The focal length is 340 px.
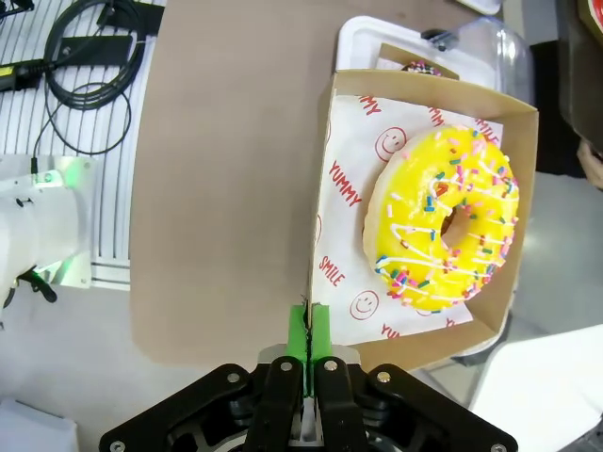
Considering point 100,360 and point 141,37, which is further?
point 100,360

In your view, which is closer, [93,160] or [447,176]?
[447,176]

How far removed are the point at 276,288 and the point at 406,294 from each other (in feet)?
1.055

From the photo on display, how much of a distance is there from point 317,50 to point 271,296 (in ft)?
1.181

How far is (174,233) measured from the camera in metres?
0.441

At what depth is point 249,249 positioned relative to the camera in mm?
467

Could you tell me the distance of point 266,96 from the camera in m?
0.436

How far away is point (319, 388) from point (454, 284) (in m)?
0.122

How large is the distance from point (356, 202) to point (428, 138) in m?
0.052

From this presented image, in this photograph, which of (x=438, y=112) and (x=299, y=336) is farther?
(x=438, y=112)

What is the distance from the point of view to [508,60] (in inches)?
12.04

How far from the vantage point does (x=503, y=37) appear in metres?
0.301

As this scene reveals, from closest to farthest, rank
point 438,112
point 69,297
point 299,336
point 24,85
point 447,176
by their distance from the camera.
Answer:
point 299,336 < point 447,176 < point 438,112 < point 24,85 < point 69,297

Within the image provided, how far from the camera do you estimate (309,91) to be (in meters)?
0.447

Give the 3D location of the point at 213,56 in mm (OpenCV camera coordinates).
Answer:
(-120, -239, 410)

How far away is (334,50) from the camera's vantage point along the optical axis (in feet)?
1.455

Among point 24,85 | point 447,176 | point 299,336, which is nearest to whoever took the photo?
point 299,336

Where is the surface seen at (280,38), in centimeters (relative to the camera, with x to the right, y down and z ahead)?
(-3.0, -27.3, 42.4)

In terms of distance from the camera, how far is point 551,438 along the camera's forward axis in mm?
851

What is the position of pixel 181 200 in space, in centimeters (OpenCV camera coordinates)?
(-16.1, -4.4, 43.6)

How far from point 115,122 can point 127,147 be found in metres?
0.051

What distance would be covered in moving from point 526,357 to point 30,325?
6.186 feet

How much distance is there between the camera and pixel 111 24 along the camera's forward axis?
0.469m
